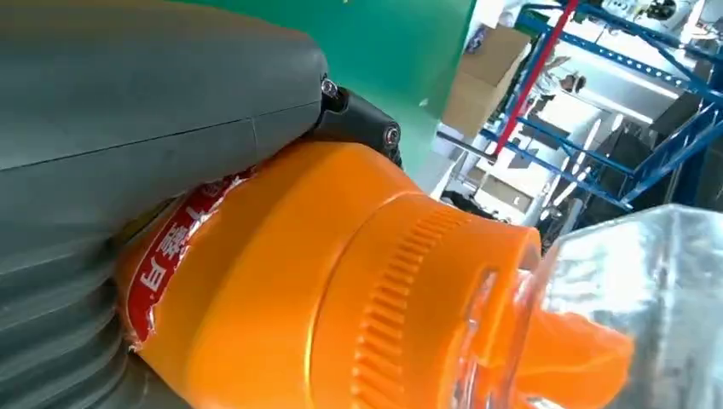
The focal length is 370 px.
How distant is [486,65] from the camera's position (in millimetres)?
856

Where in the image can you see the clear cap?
(614, 307)
